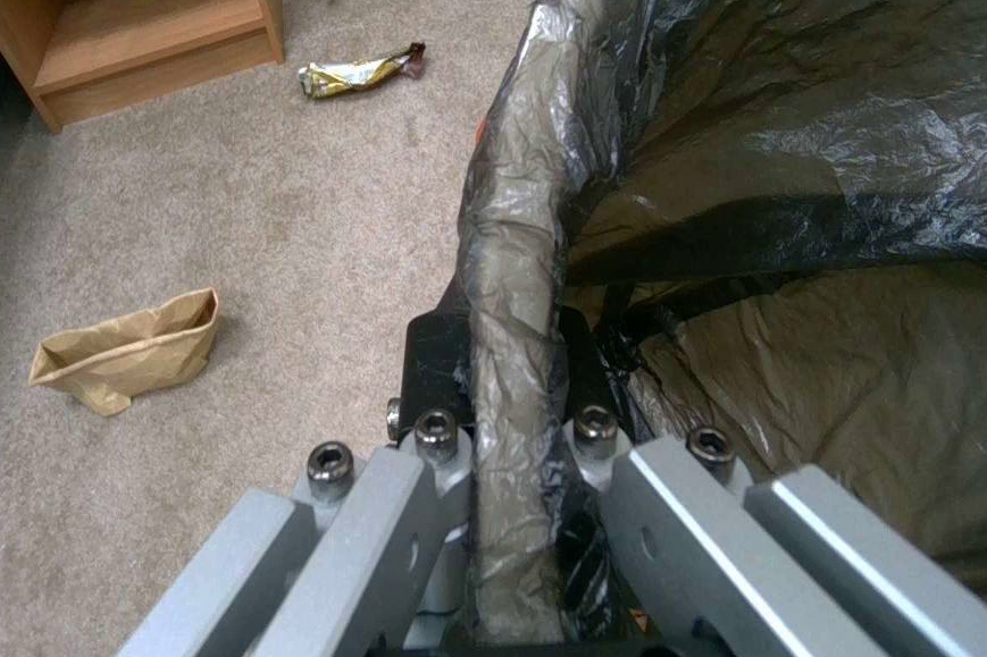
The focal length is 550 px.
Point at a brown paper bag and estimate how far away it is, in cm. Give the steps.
Location: (133, 354)
Edges: (48, 385), (214, 333)
Size in pixels = sqrt((214 - 48)**2 + (385 - 333)**2) = 174 px
True size ~ 19.5 cm
Distance = focal length * true size / size in pixels = 550 * 19.5 / 174 = 61.6 cm
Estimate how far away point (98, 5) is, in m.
1.036
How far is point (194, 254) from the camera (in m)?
0.789
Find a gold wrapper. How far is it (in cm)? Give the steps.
Location: (321, 78)
Edges: (301, 83), (422, 60)
Size in pixels = sqrt((422 - 301)**2 + (83 - 60)**2) = 123 px
True size ~ 20.4 cm
Distance = focal length * true size / size in pixels = 550 * 20.4 / 123 = 91.2 cm
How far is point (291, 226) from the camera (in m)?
0.794
